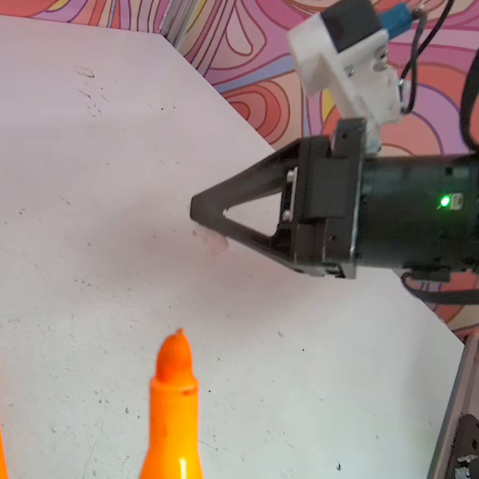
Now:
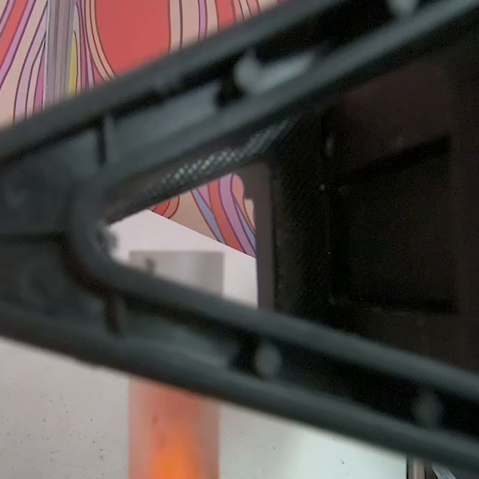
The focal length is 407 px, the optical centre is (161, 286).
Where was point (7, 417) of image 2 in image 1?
[98, 273]
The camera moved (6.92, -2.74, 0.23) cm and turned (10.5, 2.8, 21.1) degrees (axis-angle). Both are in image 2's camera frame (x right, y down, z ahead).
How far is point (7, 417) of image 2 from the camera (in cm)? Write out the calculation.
In image 1: (98, 273)
Lens distortion: small, but non-square pixels can throw off triangulation
Estimated depth ~ 34.2 cm
